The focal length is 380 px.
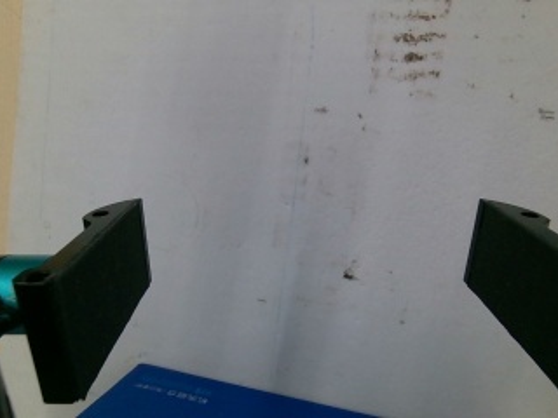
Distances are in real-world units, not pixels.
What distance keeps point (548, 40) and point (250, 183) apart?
188 millimetres

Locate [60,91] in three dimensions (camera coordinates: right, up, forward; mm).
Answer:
(-153, 82, 259)

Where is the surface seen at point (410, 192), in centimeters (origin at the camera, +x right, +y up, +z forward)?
(7.8, 1.0, 22.6)

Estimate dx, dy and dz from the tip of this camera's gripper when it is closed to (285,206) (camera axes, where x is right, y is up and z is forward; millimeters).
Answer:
(-5, 8, 126)

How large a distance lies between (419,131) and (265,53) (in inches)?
4.15

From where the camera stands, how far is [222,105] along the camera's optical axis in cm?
24.1

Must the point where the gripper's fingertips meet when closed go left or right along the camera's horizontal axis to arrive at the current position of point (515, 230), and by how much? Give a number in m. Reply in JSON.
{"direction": "right", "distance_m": 0.046}

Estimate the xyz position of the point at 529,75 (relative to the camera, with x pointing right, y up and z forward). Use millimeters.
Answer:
(141, 75, 213)

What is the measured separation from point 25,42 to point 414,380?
0.346 meters

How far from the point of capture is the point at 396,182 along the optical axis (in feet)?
0.745

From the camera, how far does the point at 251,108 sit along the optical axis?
238 mm

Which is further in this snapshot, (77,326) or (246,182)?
(246,182)

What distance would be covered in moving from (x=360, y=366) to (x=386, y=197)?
10.7cm

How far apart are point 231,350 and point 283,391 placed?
4.2cm

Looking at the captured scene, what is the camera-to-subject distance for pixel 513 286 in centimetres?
8.8

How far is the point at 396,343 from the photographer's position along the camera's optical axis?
0.232m

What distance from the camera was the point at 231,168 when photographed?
243 mm

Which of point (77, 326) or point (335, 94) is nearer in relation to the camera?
point (77, 326)

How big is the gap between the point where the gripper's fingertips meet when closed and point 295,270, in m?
0.131

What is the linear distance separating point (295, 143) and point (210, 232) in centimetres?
8.0

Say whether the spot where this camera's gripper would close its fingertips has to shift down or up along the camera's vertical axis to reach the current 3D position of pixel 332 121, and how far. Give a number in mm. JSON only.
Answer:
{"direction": "up", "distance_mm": 60}

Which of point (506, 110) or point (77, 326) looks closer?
point (77, 326)

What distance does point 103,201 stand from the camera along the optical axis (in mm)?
258

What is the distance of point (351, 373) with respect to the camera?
0.237 m

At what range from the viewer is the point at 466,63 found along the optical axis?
0.714 feet
